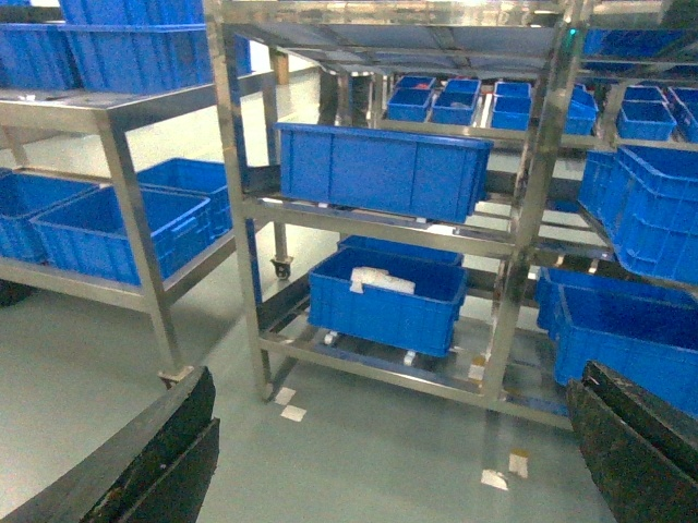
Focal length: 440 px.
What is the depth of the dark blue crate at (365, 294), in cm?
121.5
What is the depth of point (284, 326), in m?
1.384
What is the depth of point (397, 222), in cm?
94.9
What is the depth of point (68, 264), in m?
1.323
